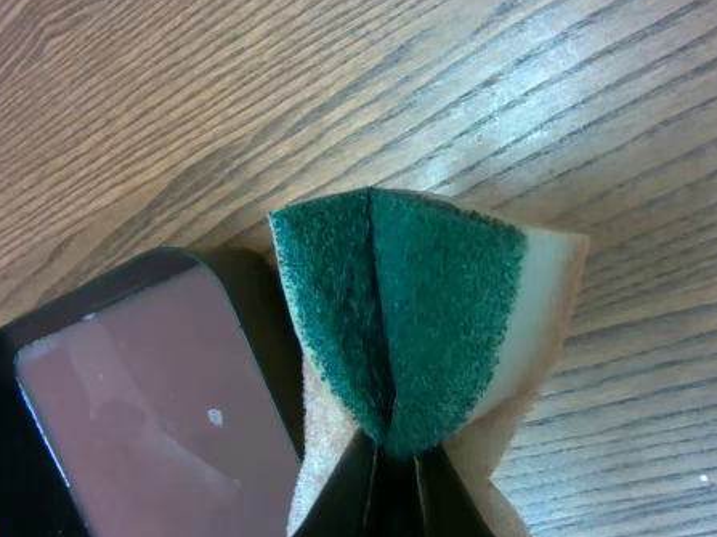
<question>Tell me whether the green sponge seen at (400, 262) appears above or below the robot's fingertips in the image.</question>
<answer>above</answer>
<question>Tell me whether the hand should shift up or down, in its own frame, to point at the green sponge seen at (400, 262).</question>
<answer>up</answer>
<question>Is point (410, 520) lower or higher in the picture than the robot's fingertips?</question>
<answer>lower</answer>
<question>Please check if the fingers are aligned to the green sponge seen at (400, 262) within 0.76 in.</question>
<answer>no</answer>
